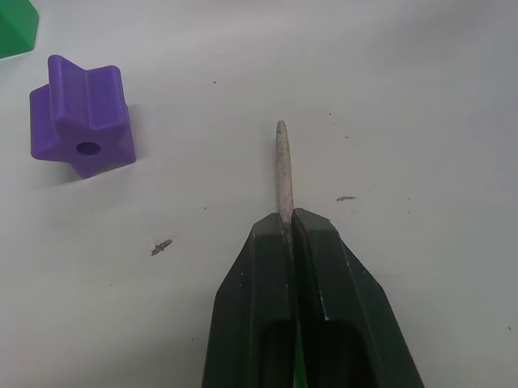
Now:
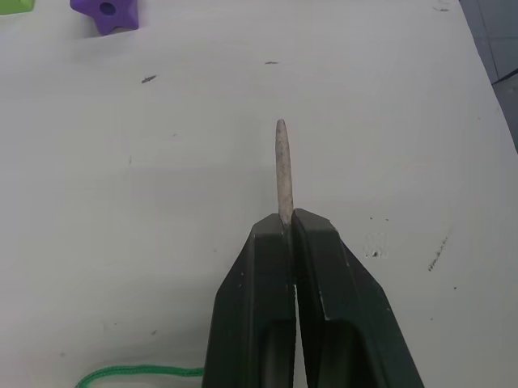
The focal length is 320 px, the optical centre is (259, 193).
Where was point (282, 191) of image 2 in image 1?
moved
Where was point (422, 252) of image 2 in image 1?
out of view
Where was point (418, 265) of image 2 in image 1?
out of view
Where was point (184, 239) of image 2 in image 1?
out of view
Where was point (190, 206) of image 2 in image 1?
out of view
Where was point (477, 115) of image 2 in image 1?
out of view
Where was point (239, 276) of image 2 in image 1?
on the gripper
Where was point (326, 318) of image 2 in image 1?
on the gripper
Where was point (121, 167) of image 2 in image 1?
out of view
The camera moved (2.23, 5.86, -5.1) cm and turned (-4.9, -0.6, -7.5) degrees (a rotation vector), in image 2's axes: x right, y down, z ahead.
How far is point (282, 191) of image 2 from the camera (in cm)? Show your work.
Match in image 1: it moved, so can't triangulate
Depth ≈ 10.2 cm
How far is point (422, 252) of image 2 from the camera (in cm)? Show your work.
Match in image 1: out of view, so can't triangulate
Depth ≈ 12.0 cm
